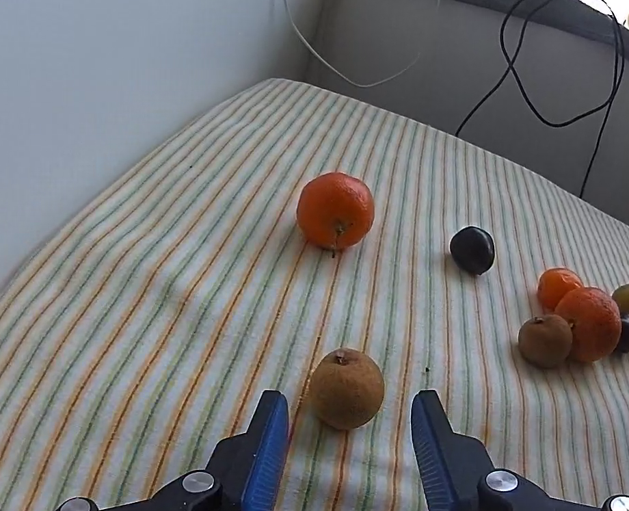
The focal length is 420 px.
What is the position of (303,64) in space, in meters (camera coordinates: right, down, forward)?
(-0.017, -0.245, 0.500)

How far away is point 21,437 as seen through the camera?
0.10 metres

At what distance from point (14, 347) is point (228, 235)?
110mm

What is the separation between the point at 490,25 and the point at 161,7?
1.307 feet

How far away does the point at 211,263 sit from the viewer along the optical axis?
181 millimetres

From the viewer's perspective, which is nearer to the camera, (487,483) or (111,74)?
(487,483)

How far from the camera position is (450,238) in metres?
0.23

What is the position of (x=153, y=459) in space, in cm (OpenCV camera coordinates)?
(-5.1, 6.1, 11.1)

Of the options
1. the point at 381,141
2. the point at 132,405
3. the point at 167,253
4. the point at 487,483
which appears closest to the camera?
the point at 487,483

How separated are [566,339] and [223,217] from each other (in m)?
0.18

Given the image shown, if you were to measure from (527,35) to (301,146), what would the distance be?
354mm

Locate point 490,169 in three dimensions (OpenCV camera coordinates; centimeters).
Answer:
(14.5, -7.4, 32.4)

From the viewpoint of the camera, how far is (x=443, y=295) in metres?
0.20

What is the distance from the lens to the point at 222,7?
0.25 m

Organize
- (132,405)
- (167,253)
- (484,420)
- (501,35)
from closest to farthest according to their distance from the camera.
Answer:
(132,405), (484,420), (167,253), (501,35)

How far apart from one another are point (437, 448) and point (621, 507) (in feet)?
0.15

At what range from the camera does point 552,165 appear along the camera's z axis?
50.5 cm

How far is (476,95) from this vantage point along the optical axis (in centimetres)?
48.1

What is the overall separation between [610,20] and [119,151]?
55.4cm

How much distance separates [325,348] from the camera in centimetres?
15.8

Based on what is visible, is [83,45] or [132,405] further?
[83,45]

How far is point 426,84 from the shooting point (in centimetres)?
49.3
